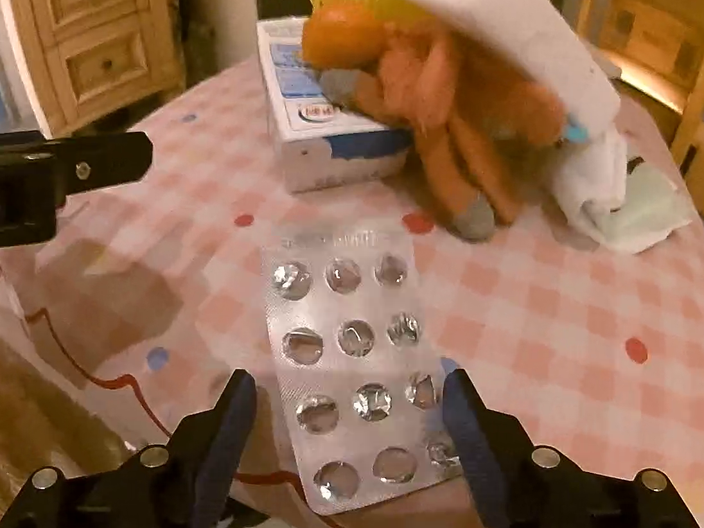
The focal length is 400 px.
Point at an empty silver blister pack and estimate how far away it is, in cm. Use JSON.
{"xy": [356, 359], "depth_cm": 12.9}
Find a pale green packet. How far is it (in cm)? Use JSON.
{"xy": [638, 204], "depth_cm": 17.8}
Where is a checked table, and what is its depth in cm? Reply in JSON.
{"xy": [567, 320], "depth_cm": 14.6}
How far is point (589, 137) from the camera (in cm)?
15.3
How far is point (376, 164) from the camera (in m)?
0.19
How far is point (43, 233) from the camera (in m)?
0.07
